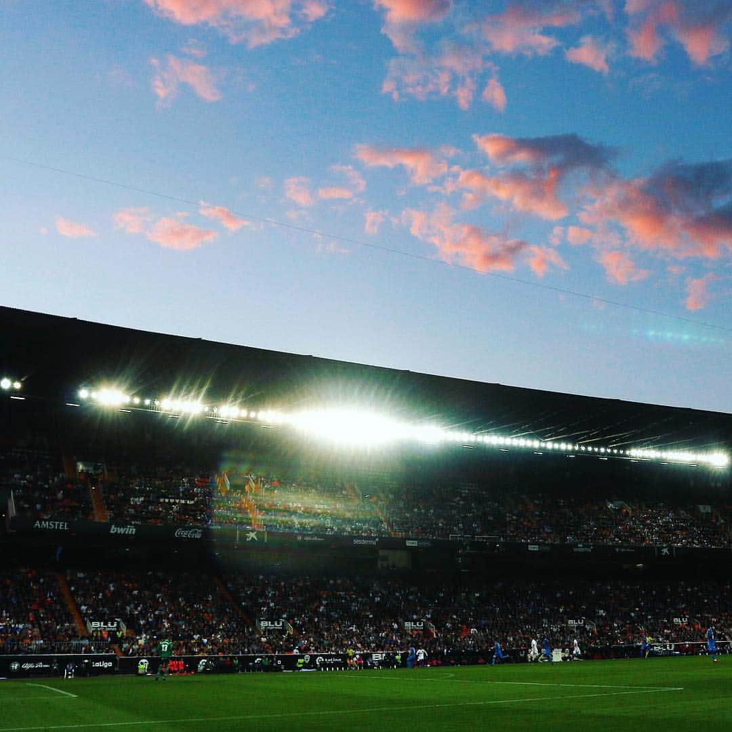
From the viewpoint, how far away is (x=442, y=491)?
207 feet

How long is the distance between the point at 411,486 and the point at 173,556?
1985cm

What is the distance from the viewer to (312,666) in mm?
43438

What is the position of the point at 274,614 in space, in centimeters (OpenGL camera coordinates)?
(-566, -1531, -4875)

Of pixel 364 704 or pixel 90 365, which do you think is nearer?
pixel 364 704

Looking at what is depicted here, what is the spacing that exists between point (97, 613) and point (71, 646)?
14.8 feet

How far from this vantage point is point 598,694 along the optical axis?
73.0 feet

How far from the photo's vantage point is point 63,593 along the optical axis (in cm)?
4425

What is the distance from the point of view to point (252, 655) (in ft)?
139

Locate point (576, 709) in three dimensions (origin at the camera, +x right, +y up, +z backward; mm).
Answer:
(4815, -7870, -18094)

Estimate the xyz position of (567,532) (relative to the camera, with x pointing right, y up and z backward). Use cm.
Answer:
(1578, -1302, -6188)

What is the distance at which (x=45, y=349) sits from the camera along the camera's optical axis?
137ft

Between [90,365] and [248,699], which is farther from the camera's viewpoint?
[90,365]

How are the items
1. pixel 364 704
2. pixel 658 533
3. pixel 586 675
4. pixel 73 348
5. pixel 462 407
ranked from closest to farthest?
pixel 364 704 → pixel 586 675 → pixel 73 348 → pixel 462 407 → pixel 658 533

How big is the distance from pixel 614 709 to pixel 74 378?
121 feet

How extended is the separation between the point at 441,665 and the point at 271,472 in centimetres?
1930

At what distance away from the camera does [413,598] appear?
54781 millimetres

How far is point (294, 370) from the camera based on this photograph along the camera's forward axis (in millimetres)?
46219

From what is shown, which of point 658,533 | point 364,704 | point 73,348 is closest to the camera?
point 364,704

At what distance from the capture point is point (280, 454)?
196 feet

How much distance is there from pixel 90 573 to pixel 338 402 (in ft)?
60.8

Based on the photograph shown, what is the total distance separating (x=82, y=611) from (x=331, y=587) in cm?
1704
